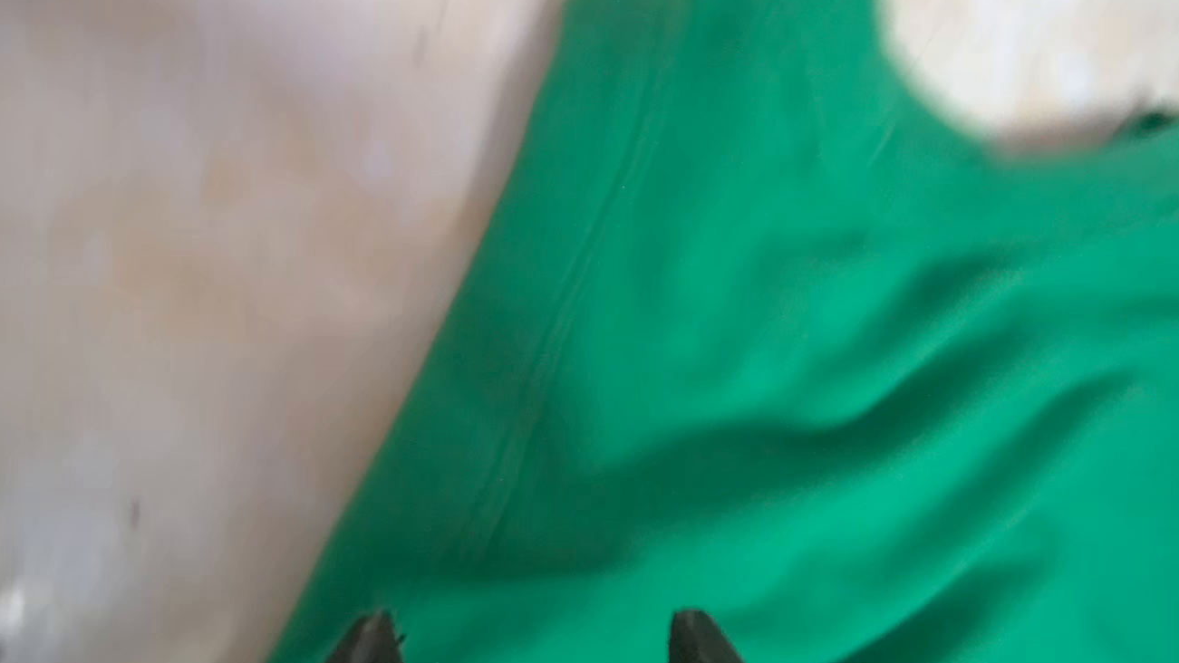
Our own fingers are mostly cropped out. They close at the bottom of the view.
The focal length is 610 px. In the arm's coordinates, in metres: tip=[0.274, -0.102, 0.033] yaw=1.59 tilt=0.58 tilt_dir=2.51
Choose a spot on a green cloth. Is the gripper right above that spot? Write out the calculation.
Green cloth: at (854, 384)
Spot straight below the gripper: (477, 585)
Offset right in the image ≈ 0.084 m
Offset up in the image ≈ 0.032 m
Image right, in the arm's axes = (cos(yaw), sin(yaw)) = (cos(1.59), sin(1.59)) = (-0.019, 1.000)
Image up, in the arm's axes = (-sin(yaw), cos(yaw)) = (-1.000, -0.019)
Move = offset right × image right + offset up × image up = 0.084 × (-0.019, 1.000) + 0.032 × (-1.000, -0.019) = (-0.034, 0.083) m
New position = tip + move = (0.274, -0.102) + (-0.034, 0.083) = (0.240, -0.019) m
Length of the move = √((-0.034)² + 0.083²) = 0.090 m
Lined up (within 0.02 m)? 0.090 ≥ 0.02, so no
